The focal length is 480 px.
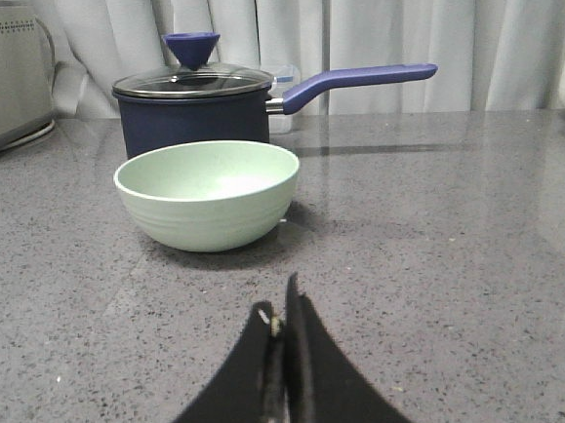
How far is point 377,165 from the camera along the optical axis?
52.0 centimetres

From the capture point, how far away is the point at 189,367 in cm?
24.2

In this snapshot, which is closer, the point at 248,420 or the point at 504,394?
the point at 248,420

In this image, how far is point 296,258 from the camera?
0.34m

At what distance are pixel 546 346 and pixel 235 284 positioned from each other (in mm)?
177

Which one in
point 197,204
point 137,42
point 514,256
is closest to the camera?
point 197,204

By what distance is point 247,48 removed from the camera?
705 mm

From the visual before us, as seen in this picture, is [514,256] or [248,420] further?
[514,256]

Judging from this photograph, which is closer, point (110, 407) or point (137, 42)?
point (110, 407)

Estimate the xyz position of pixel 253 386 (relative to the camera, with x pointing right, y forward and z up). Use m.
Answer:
(-0.005, 0.077, -0.028)

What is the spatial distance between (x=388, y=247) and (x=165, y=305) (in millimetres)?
162

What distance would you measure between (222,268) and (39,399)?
13.5 centimetres

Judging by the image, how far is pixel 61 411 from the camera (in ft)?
0.72

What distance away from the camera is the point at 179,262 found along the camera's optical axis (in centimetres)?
33.9

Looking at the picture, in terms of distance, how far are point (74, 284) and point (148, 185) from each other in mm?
98

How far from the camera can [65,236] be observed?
0.38m

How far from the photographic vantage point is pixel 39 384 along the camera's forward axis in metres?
0.23

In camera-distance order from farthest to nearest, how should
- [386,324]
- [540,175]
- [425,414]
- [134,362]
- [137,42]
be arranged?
[137,42], [540,175], [386,324], [134,362], [425,414]

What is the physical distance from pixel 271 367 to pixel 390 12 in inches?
27.07

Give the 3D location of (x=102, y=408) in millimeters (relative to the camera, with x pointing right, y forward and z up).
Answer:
(-81, 220, -90)

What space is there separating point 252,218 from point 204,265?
52 mm

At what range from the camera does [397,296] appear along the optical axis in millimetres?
292

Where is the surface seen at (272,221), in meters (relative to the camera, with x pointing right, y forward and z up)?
(-0.007, 0.333, -0.007)
